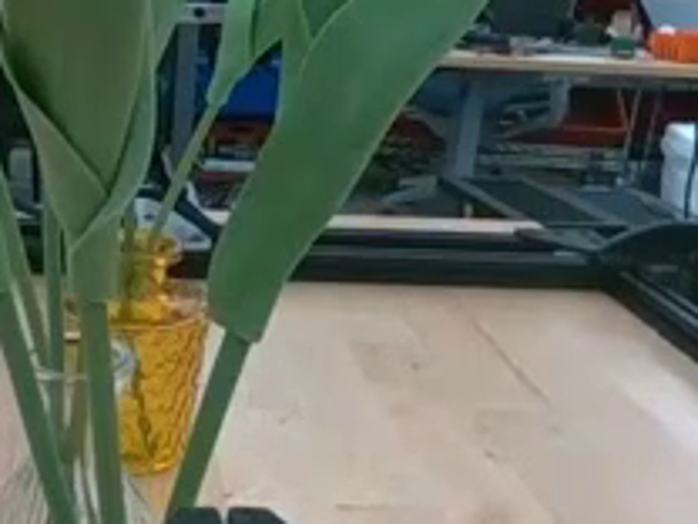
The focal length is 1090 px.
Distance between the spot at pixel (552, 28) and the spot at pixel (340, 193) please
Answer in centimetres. 378.7 cm
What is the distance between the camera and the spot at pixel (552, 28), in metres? 3.818 m, roughly.
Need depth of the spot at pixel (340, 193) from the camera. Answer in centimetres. Depth: 15.8 cm.
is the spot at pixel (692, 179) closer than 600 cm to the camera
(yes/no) yes
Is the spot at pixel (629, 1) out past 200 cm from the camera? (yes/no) yes
